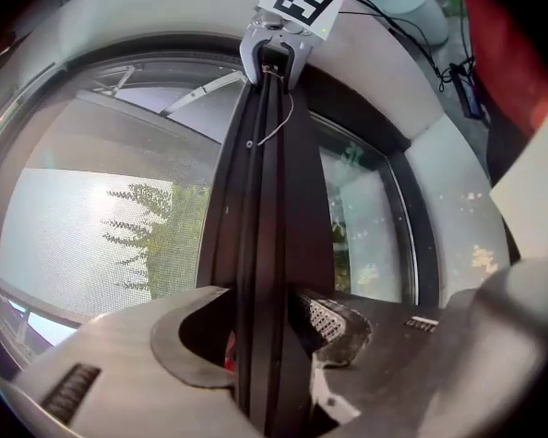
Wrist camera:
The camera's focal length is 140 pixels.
does point x=218, y=111 exceed 200 millimetres in distance from the camera
(yes/no)
Yes
How far does the camera sit from point x=172, y=124 (millimeters)? Leave out the unit.
365
How far does point x=151, y=256 lie from the point of view of this shot (millimeters)? Leave out the unit.
299
